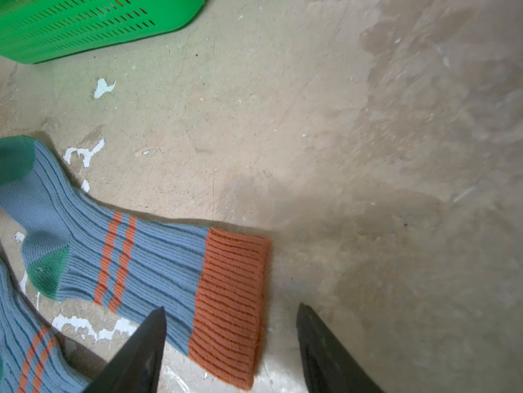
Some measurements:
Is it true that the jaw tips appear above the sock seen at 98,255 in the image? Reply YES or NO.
NO.

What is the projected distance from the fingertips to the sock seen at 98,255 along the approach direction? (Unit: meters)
About 0.077 m along the axis.

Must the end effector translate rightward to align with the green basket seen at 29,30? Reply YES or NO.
NO

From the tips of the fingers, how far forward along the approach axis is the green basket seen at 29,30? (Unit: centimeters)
Close to 18.7 cm.

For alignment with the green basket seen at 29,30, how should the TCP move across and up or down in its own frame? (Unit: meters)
It's 0.192 m left and 0.125 m up.

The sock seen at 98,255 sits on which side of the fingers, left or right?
Left, judging by the image.

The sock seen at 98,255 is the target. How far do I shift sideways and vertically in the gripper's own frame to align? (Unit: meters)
You'd move 0.108 m left and 0.033 m down.

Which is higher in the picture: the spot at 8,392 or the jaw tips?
The jaw tips are higher in the picture.

